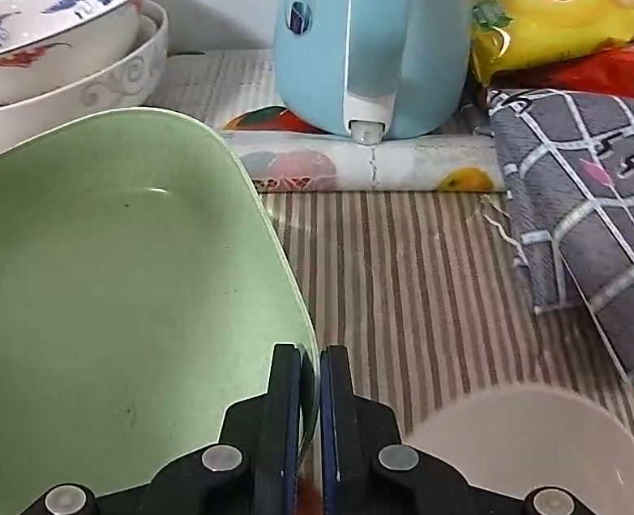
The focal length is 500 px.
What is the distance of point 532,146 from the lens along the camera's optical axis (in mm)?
255

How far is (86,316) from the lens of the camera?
0.150 metres

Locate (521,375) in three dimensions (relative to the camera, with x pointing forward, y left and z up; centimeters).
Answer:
(24.4, -10.8, -6.3)

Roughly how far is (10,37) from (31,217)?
0.301 metres

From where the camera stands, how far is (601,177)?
256mm

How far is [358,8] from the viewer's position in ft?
0.704

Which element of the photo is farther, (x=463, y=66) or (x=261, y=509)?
(x=463, y=66)

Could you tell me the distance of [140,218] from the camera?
16.3cm

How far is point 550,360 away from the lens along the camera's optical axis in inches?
9.81

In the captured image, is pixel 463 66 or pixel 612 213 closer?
pixel 612 213

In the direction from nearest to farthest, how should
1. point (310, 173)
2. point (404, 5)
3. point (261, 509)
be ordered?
point (261, 509) < point (404, 5) < point (310, 173)

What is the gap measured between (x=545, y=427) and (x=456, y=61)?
0.241m

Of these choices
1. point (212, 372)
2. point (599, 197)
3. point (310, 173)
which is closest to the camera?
point (212, 372)

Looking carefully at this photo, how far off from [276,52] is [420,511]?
33.8cm

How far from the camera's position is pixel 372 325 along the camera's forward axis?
0.865 ft

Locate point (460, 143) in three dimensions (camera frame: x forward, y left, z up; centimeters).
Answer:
(30.8, -9.3, 7.3)

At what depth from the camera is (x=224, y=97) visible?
1.253 feet

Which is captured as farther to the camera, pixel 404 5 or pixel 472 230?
pixel 472 230

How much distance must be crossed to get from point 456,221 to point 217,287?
0.199 metres

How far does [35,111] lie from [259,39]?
9.40 inches

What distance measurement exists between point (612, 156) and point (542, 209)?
0.069 metres

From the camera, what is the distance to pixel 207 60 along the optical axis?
0.419 m

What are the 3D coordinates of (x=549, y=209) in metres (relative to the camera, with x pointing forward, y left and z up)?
(0.245, -0.124, 0.024)
